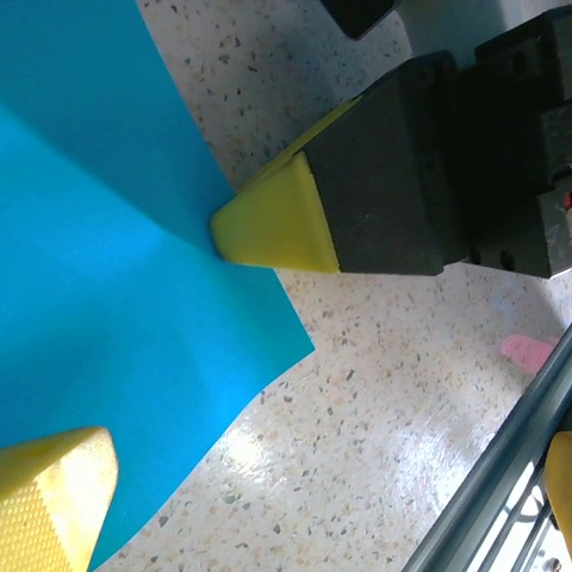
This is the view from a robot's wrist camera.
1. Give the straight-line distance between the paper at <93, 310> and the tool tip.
Around 7.9cm, I'd say.
